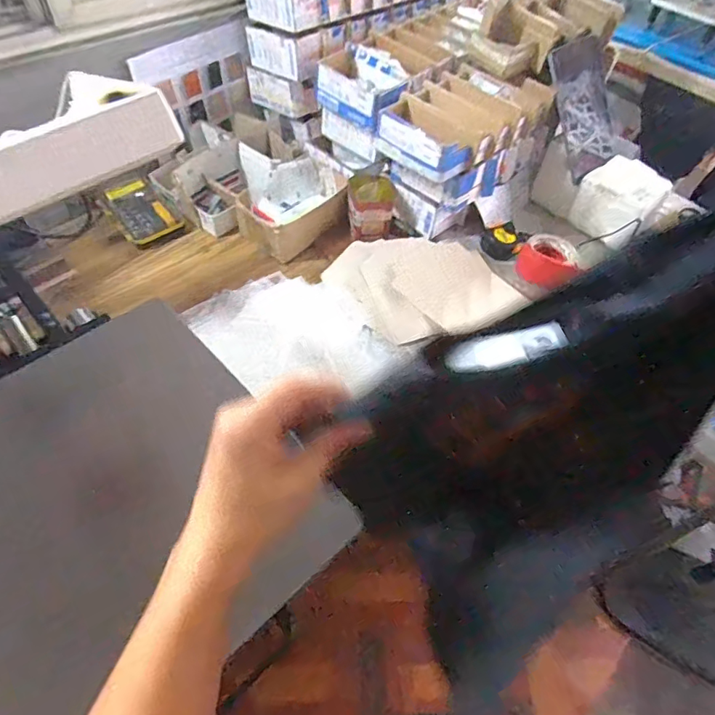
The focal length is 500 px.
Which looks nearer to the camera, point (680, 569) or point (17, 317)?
point (17, 317)

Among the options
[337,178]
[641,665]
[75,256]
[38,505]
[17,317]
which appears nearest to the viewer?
[38,505]

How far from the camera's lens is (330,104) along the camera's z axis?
1002 millimetres

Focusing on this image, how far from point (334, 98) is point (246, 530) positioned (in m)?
0.907

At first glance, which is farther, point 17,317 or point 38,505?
point 17,317

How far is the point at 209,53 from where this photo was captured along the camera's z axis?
106.0 cm

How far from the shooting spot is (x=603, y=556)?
4.756 feet

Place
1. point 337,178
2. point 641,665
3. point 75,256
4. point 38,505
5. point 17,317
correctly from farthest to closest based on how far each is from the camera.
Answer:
point 641,665
point 337,178
point 75,256
point 17,317
point 38,505

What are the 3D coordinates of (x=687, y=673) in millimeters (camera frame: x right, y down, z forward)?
(878, 843, 1341)

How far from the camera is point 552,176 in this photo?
42.52 inches

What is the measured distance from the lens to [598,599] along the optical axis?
4.619ft

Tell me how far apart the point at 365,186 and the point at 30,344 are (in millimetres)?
639

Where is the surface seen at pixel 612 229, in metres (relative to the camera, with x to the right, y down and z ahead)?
(0.525, -0.264, 1.035)

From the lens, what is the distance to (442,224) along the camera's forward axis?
101.3 cm

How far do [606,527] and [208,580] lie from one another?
4.941ft

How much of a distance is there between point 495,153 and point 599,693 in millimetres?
1367

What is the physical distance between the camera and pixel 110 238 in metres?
0.999

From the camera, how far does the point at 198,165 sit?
3.433 ft

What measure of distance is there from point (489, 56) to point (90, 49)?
2.438 ft

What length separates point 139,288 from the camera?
954 mm

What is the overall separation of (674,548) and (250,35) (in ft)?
5.727

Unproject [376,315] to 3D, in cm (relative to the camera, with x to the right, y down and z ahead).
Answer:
(3.3, -7.5, 90.9)

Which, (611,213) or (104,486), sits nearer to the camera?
(104,486)
